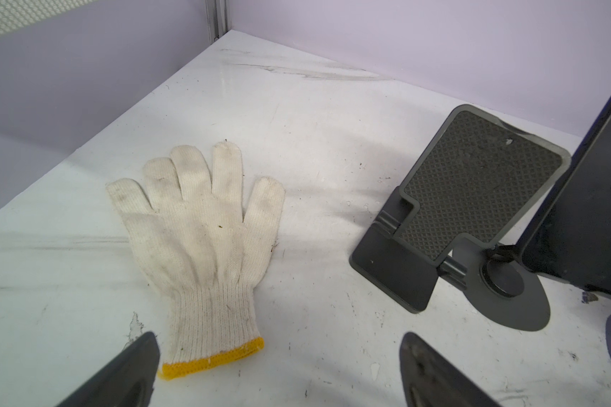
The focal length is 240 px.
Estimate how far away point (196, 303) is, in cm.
18.0
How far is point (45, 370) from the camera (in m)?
0.16
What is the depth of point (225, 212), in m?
0.23
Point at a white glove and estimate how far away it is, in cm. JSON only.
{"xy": [201, 237], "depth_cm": 21.1}
